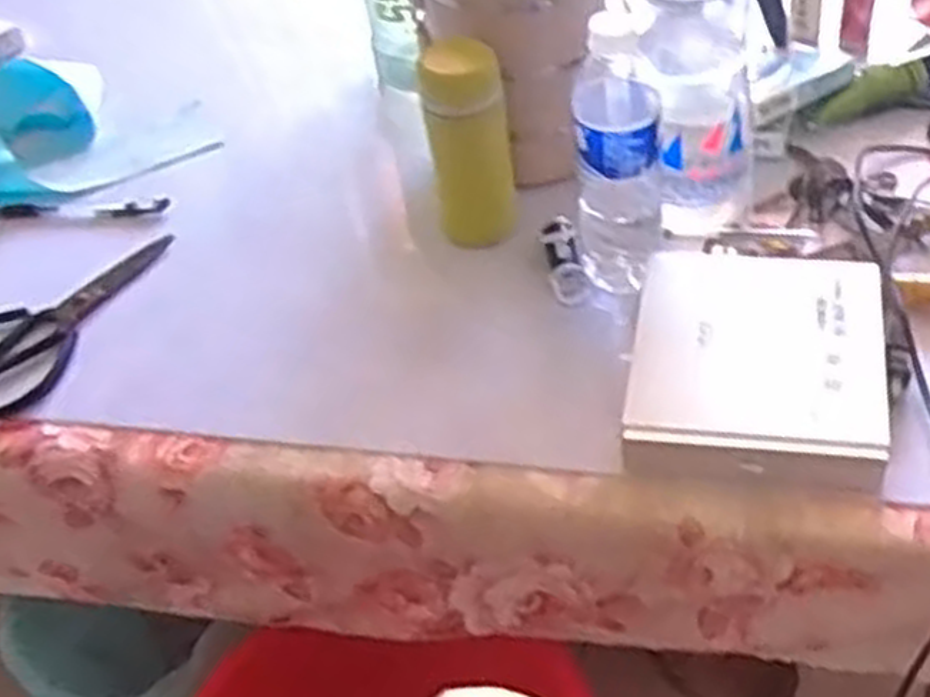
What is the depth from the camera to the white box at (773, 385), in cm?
71.9
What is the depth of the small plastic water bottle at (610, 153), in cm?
76.3
